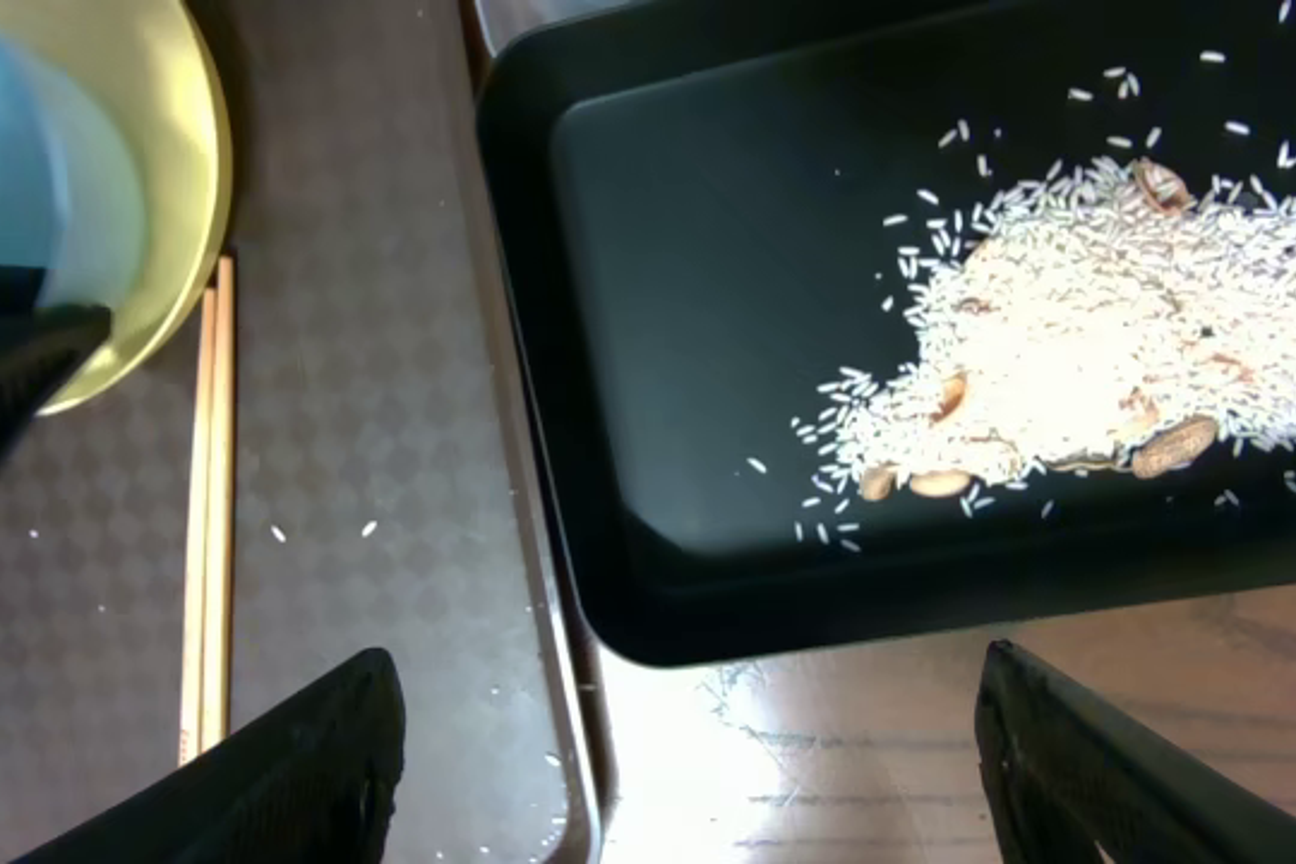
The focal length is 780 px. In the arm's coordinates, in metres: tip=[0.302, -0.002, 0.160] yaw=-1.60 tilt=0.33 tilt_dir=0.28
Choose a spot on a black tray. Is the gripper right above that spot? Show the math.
Black tray: pixel (682, 361)
Going straight down, the gripper lands at: (730, 476)
Error right in the picture ~ -0.016 m
Error up in the picture ~ 0.039 m
Picture right, in the arm's axes = (cos(yaw), sin(yaw)) = (cos(-1.60), sin(-1.60)) = (-0.029, -1.000)
Picture up, in the arm's axes = (-sin(yaw), cos(yaw)) = (1.000, -0.029)
Move = error right * picture right + error up * picture up = -0.016 * (-0.029, -1.000) + 0.039 * (1.000, -0.029) = (0.039, 0.015) m
Target = tip + move = (0.302, -0.002) + (0.039, 0.015) = (0.341, 0.013) m
Distance to move = sqrt(0.039**2 + 0.015**2) = 0.042 m
Lined up (within 0.02 m)? 0.042 >= 0.02, so no
